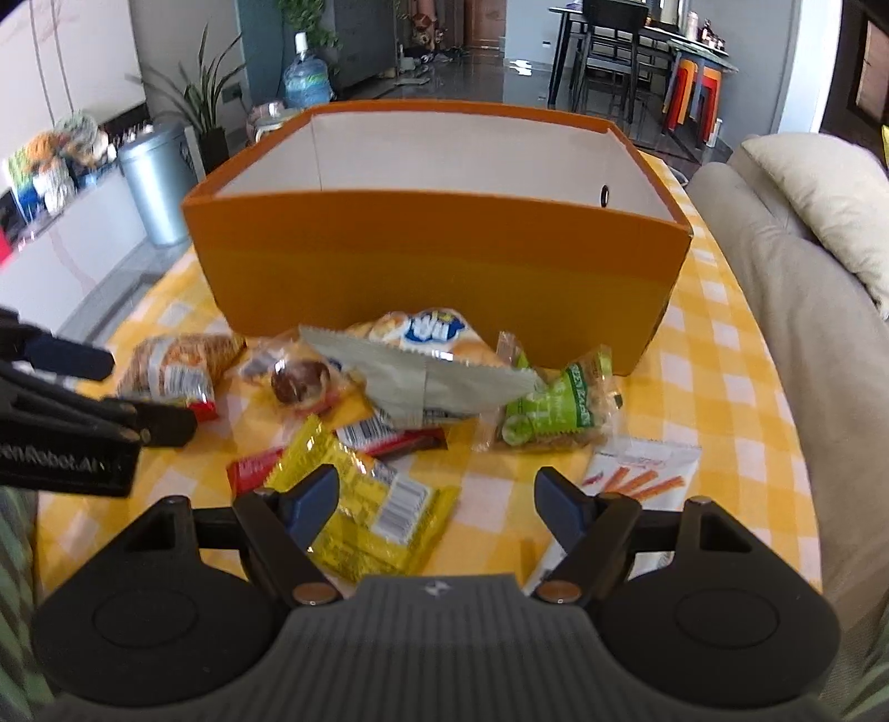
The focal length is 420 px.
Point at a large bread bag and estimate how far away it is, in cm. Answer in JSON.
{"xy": [439, 361], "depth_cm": 18.1}
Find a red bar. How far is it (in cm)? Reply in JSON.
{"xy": [389, 436], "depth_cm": 23.1}
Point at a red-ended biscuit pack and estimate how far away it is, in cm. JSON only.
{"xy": [178, 361], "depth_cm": 21.6}
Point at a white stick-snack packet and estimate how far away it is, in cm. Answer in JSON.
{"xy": [639, 472], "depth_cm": 20.6}
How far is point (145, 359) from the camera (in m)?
0.212
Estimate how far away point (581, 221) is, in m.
0.190
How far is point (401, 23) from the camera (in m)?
2.893
